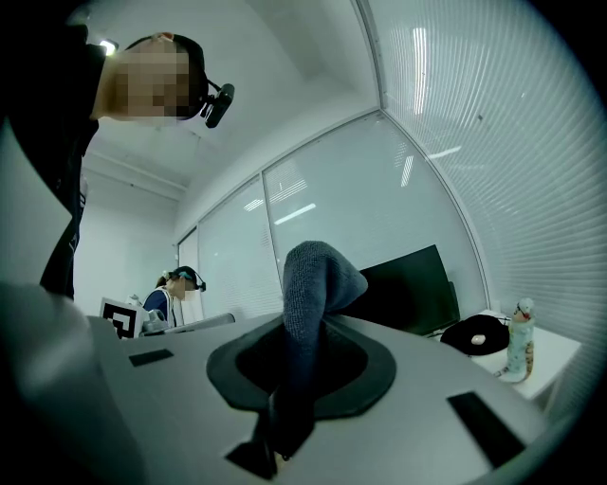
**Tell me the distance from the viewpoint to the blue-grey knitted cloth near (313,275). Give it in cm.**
9.5

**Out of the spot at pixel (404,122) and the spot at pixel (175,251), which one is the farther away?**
spot at pixel (175,251)

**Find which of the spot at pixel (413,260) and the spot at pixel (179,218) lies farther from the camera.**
spot at pixel (179,218)

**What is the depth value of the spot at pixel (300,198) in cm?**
112.7

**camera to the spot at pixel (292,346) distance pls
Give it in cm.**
8.0

